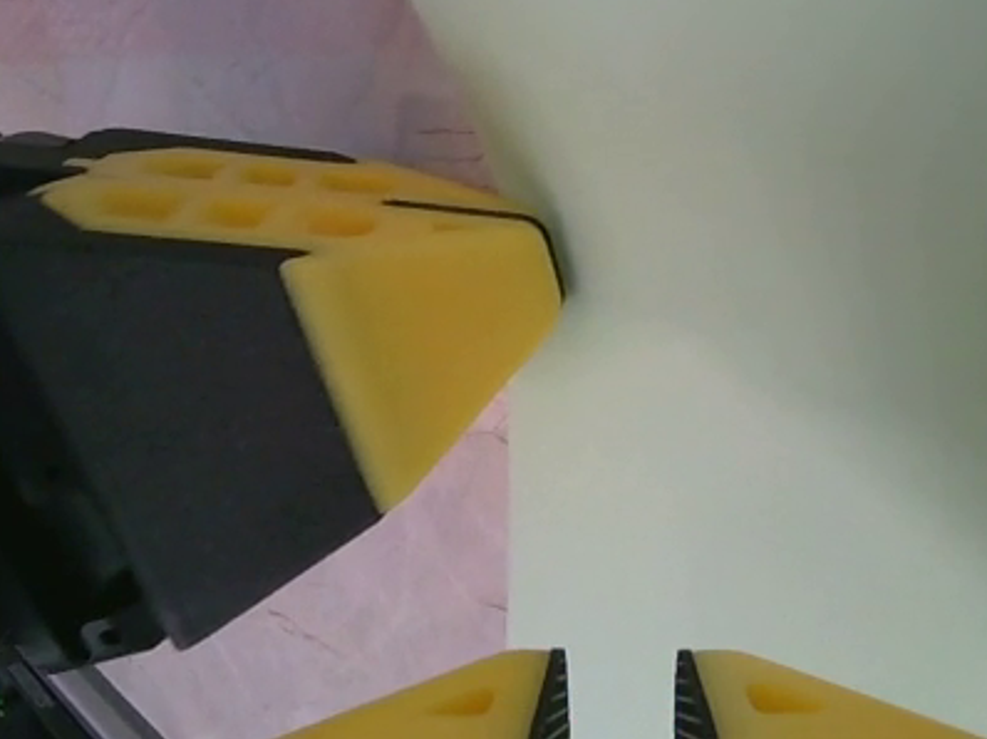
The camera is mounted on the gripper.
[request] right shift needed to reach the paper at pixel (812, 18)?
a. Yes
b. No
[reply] a
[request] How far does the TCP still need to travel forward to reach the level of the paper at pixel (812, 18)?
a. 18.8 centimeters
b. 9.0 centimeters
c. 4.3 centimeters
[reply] c
